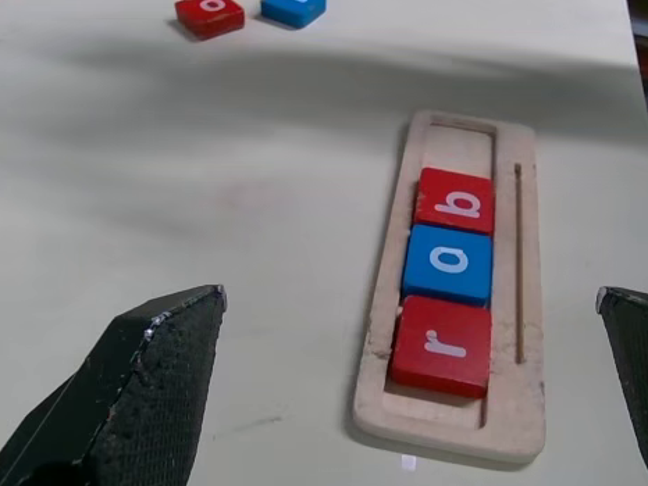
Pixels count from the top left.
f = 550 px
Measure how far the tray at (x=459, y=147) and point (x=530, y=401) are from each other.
5.3 inches.
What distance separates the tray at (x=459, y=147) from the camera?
10.4 inches.
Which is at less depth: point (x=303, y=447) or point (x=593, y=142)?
Point (x=303, y=447).
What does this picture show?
A wooden tray holding two red blocks and one blue block sits on a pale surface between two dark gripper fingers, with another red block and another blue block near the top edge.
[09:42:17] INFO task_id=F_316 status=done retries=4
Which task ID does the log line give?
The log line gives the task ID F_316.
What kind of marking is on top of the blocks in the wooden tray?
White lowercase letters
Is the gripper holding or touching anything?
No, the gripper's fingers are open and not holding anything.
